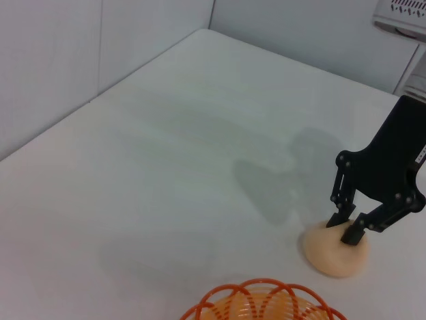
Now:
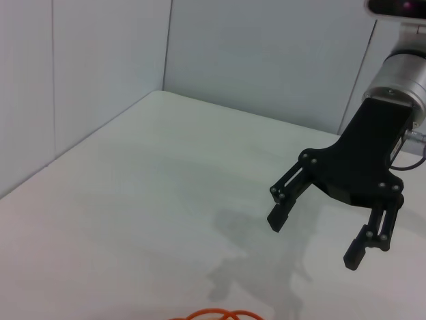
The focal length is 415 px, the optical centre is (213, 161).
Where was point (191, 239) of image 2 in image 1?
[234, 193]
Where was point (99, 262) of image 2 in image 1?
[142, 207]
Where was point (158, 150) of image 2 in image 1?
[202, 94]
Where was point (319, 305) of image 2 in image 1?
[364, 275]
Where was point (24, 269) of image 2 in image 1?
[67, 207]
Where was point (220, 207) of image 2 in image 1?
[264, 162]
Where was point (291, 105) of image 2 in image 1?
[346, 57]
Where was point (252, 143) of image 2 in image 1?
[301, 95]
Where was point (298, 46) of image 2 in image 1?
out of view
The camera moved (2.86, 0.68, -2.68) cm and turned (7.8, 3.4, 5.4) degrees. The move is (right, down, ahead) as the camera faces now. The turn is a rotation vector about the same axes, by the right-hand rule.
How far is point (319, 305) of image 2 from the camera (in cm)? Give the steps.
In image 1: (364, 275)
Lens distortion: small
Without the rotation = (364, 275) rotated by (-7.8, -3.4, -5.4) degrees = (356, 321)
Parallax in x = 356 - 319 = 37 px
Pixels from centre = 356 - 213 = 143 px
Depth = (focal length × move right - pixels from centre × move ahead) / parallax = (415 × 2.86 - 143 × (-2.68)) / 37 = (1186.9 - (-383.24)) / 37 = 1570.14 / 37 = 42.4 cm
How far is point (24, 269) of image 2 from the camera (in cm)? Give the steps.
In image 1: (67, 207)
Lens distortion: small
Without the rotation = (67, 207) rotated by (-7.8, -3.4, -5.4) degrees = (42, 283)
Parallax in x = 42 - 24 = 18 px
Pixels from centre = 42 - 213 = -171 px
Depth = (focal length × move right - pixels from centre × move ahead) / parallax = (415 × 2.86 - (-171) × (-2.68)) / 18 = (1186.9 - 458.28) / 18 = 728.62 / 18 = 40.5 cm
